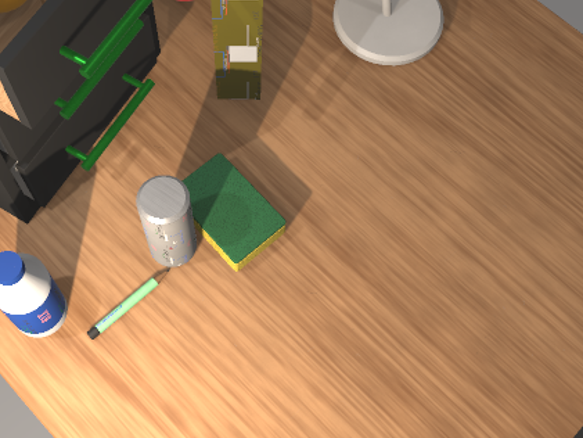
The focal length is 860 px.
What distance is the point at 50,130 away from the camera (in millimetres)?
885

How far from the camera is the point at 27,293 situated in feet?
2.678

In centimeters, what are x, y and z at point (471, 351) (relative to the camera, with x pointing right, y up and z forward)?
(19.2, -14.1, 93.4)

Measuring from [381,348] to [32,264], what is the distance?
0.374 metres

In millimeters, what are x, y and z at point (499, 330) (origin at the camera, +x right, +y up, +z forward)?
(225, -120, 944)

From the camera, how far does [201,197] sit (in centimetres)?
95.3

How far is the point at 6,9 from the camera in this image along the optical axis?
752 mm

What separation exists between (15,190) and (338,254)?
14.08 inches

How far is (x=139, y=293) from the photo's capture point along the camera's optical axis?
0.930 meters

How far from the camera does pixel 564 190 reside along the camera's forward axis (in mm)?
1012

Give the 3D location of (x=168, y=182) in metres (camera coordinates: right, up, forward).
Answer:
(-0.122, 0.036, 0.847)

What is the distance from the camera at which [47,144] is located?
885mm

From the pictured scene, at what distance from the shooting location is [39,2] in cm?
78.5

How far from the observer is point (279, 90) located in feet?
3.435
